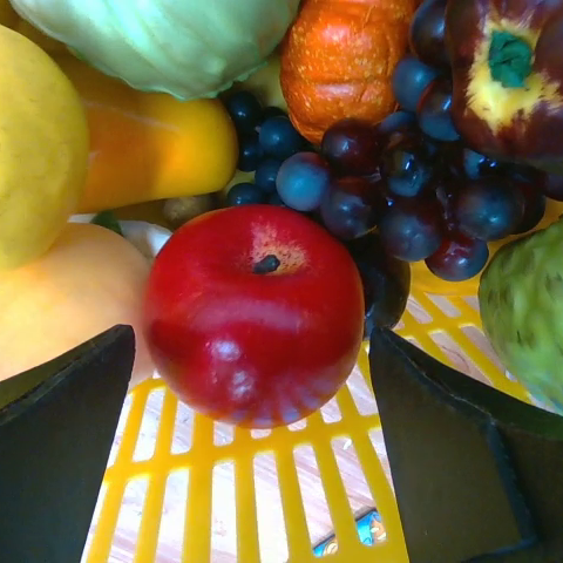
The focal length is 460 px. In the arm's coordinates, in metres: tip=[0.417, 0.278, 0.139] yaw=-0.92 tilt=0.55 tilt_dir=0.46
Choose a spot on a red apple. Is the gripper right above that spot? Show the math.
Red apple: at (256, 302)
Going straight down, the gripper lands at: (250, 338)
Offset right in the picture ≈ 0.002 m
Offset up in the picture ≈ 0.015 m
Picture right, in the arm's axes = (cos(yaw), sin(yaw)) = (cos(-0.92), sin(-0.92)) = (0.606, -0.796)
Picture up, in the arm's axes = (-sin(yaw), cos(yaw)) = (0.796, 0.606)
Move = offset right × picture right + offset up × picture up = 0.002 × (0.606, -0.796) + 0.015 × (0.796, 0.606) = (0.013, 0.007) m
Goal = tip + move = (0.417, 0.278) + (0.013, 0.007) = (0.430, 0.285) m
Distance to move = √(0.013² + 0.007²) = 0.015 m
Lined up (within 0.02 m)? 0.015 < 0.02, so yes
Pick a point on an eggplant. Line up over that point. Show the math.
Eggplant: at (550, 73)
Going straight down, the gripper lands at: (250, 338)
Offset right in the picture ≈ 0.056 m
Offset up in the picture ≈ 0.075 m
Picture right, in the arm's axes = (cos(yaw), sin(yaw)) = (cos(-0.92), sin(-0.92)) = (0.606, -0.796)
Picture up, in the arm's axes = (-sin(yaw), cos(yaw)) = (0.796, 0.606)
Move = offset right × picture right + offset up × picture up = 0.056 × (0.606, -0.796) + 0.075 × (0.796, 0.606) = (0.094, 0.001) m
Goal = tip + move = (0.417, 0.278) + (0.094, 0.001) = (0.511, 0.279) m
Distance to move = √(0.094² + 0.001²) = 0.094 m
Lined up before moving (within 0.02 m)? 0.094 ≥ 0.02, so no
